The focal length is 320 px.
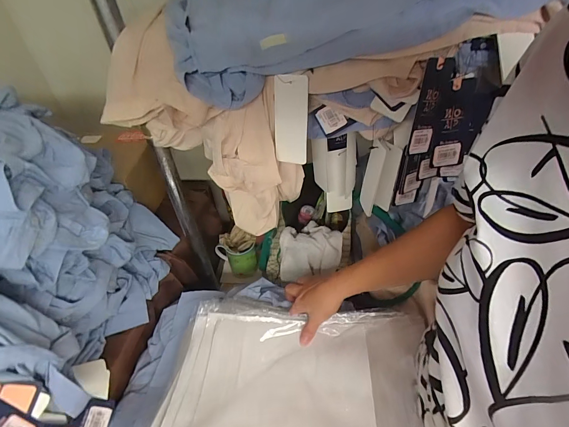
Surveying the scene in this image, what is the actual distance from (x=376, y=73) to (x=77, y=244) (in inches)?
17.75

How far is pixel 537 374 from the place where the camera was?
0.631 ft

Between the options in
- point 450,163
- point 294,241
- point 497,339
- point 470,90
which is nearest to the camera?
point 497,339

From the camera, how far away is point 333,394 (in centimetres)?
46.6

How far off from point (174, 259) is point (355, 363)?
1.382 ft

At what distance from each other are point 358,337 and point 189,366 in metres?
0.276

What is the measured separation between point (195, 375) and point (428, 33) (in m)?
0.572

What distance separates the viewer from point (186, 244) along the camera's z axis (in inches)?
29.07

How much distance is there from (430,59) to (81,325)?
607mm

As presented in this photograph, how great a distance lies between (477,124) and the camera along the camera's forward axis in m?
0.426

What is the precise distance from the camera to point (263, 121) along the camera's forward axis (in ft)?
1.462

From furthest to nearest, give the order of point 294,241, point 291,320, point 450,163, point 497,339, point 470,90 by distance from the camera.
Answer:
1. point 294,241
2. point 291,320
3. point 450,163
4. point 470,90
5. point 497,339

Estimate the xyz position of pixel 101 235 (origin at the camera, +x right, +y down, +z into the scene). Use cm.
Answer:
(-26.4, 3.2, 46.3)

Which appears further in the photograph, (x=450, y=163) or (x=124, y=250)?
(x=124, y=250)

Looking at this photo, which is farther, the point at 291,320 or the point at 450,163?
the point at 291,320

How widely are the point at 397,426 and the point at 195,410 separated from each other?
0.918 ft

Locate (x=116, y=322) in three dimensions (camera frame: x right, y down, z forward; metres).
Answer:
(-0.297, 0.193, 0.566)

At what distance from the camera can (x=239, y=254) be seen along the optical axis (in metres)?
0.804

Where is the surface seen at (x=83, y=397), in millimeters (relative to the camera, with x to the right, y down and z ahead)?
(-246, 225, 394)

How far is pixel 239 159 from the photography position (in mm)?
478

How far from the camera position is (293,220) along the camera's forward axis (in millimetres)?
845

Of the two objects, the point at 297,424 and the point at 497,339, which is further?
the point at 297,424

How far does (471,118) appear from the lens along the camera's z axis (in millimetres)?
421
